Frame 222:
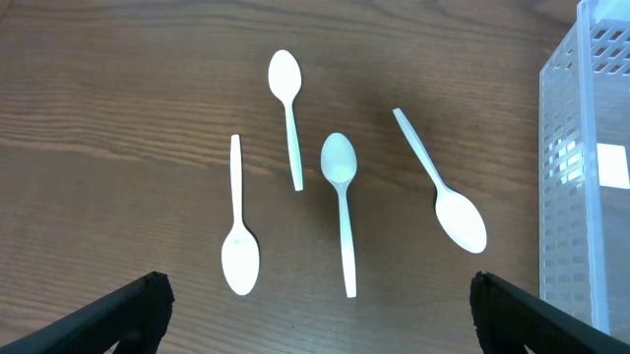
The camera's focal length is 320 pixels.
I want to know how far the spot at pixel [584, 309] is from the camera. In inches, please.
8
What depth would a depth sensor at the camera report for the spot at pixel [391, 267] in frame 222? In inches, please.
12
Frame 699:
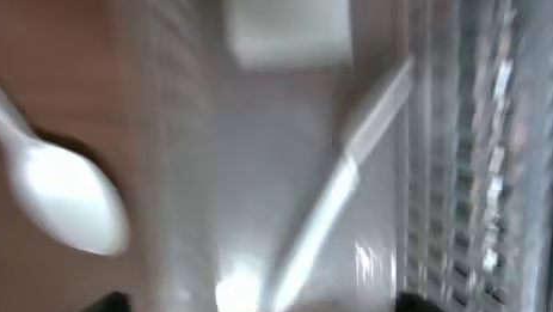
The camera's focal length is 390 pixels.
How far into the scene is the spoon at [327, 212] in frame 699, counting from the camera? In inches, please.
9
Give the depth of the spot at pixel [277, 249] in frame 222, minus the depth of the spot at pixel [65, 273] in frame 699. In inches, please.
4
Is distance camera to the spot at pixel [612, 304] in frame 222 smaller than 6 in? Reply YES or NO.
NO
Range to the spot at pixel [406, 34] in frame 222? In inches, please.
15
